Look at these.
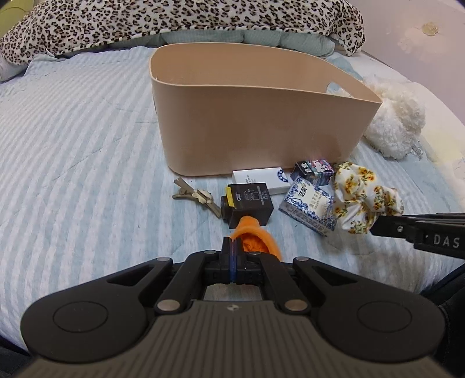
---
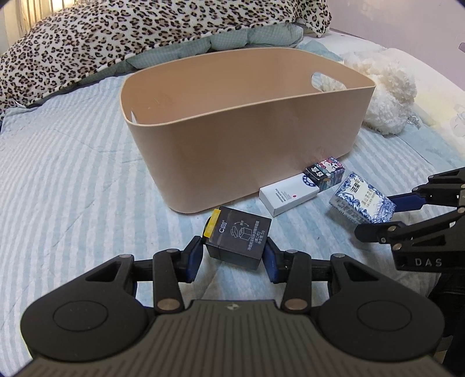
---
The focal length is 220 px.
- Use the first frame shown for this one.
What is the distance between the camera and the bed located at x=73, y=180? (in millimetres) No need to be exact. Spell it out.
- two hundred eleven millimetres
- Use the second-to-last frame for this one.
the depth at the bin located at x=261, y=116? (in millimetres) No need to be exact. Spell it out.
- one hundred ninety millimetres
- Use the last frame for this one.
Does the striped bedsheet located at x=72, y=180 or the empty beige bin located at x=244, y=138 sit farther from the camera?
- the striped bedsheet
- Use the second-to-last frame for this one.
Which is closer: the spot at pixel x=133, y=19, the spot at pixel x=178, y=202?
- the spot at pixel x=178, y=202
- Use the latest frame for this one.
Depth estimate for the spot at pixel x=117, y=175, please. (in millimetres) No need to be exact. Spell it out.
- two hundred sixty-six millimetres
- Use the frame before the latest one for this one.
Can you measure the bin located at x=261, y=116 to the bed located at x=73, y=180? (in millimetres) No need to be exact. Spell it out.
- two hundred twenty-eight millimetres
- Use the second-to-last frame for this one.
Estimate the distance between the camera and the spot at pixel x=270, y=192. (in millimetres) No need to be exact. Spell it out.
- two hundred thirty-seven millimetres
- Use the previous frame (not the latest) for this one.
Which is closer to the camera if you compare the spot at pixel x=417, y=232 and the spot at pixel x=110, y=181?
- the spot at pixel x=417, y=232
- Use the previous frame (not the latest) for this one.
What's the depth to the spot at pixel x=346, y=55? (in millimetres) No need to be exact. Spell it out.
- seven hundred ten millimetres
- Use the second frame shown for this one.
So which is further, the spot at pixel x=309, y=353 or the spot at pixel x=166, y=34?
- the spot at pixel x=166, y=34
